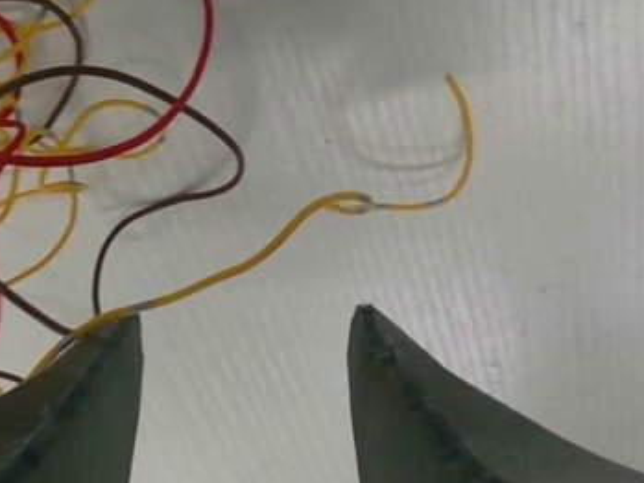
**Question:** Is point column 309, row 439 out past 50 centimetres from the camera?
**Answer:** No

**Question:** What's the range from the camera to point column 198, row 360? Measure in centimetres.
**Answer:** It's 24.3 centimetres away.

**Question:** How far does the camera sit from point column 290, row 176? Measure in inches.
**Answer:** About 8.1 inches.

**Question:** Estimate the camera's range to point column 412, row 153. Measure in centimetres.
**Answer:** That's 20.0 centimetres.

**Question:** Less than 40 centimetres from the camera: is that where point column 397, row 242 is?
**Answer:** Yes

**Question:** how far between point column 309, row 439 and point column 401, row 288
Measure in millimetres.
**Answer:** The distance is about 69 millimetres.

